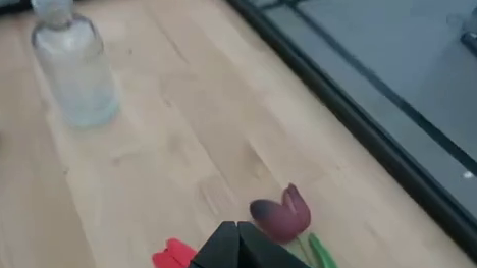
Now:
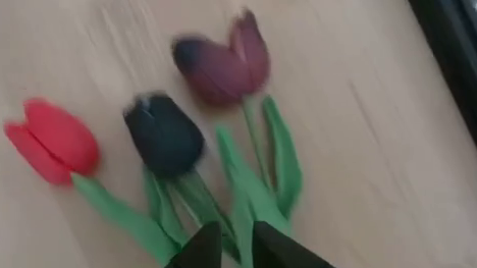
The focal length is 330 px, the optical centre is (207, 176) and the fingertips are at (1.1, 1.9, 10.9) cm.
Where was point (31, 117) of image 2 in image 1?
[170, 248]
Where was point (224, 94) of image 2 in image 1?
[285, 230]
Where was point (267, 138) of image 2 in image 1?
[315, 257]
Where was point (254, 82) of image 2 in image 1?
[302, 223]
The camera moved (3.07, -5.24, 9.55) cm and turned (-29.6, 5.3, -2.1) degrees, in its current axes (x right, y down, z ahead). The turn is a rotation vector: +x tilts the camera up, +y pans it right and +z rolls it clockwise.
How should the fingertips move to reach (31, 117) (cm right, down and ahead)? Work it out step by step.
In image 1: (170, 248)
Lens distortion: small
Corrected for the turn = (170, 248) rotated by (29.6, -5.3, 2.1) degrees = (137, 71)
Shift in x = 137 − 31 = 106 px
Pixels from centre = 137 − 207 = -70 px
Depth = (focal length × move right − pixels from centre × move ahead) ÷ shift = (330 × 3.07 − (-70) × 9.55) ÷ 106 = (1013.1 − (-668.5)) ÷ 106 = 1681.6 ÷ 106 = 15.9 cm
Right of the camera = (x − centre x) × depth ÷ focal length = (31 − 207) × 15.9 ÷ 330 = -8.5 cm
Down from the camera = (y − centre y) × depth ÷ focal length = (117 − 176) × 15.9 ÷ 330 = -2.8 cm
Offset = (right, down, depth) − fingertips = (-8.5, -2.8, 15.9) − (1.1, 1.9, 10.9) = (-9.6, -4.7, 5.0) cm
If I closed now, would that point be between the fingertips? no
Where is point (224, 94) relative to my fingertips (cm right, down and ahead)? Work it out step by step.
In image 1: (285, 230)
Lens distortion: small
Corrected for the turn = (285, 230) rotated by (29.6, -5.3, 2.1) degrees = (257, 57)
Shift in y = 57 − 94 = -37 px
Pixels from centre = 57 − 176 = -119 px
Depth = (focal length × move down − pixels from centre × move ahead) ÷ shift = (330 × (-5.24) − (-119) × 9.55) ÷ (-37) = (-1729.2 − (-1136.45)) ÷ (-37) = -592.75 ÷ (-37) = 16.0 cm
Right of the camera = (x − centre x) × depth ÷ focal length = (224 − 207) × 16.0 ÷ 330 = 0.8 cm
Down from the camera = (y − centre y) × depth ÷ focal length = (94 − 176) × 16.0 ÷ 330 = -4.0 cm
Offset = (right, down, depth) − fingertips = (0.8, -4.0, 16.0) − (1.1, 1.9, 10.9) = (-0.3, -5.9, 5.1) cm
If I closed now, would that point be between the fingertips? no
